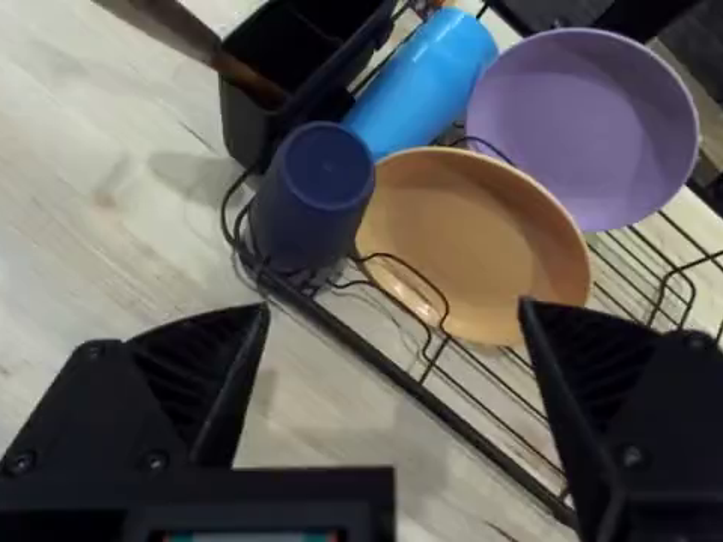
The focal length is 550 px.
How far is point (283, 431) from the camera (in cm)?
40.5
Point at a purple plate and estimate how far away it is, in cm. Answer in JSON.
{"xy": [583, 104], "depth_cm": 42.8}
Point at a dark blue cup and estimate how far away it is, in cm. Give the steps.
Location: (312, 190)
Endpoints: (261, 180), (358, 224)
Apparent span = √((358 − 261)² + (224 − 180)²) = 107 px
Actual span ≈ 6.0 cm
Distance = focal length × actual span ÷ apparent span = 550 × 6.0 ÷ 107 = 30.8 cm
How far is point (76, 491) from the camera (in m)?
0.107
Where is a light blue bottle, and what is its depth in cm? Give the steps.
Location: (416, 76)
Endpoints: (392, 57), (455, 120)
Apparent span = √((455 − 392)² + (120 − 57)²) = 89 px
Actual span ≈ 6.9 cm
Distance = focal length × actual span ÷ apparent span = 550 × 6.9 ÷ 89 = 42.6 cm
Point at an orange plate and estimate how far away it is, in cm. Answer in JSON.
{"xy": [478, 240], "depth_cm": 38.6}
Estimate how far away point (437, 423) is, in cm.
44.6
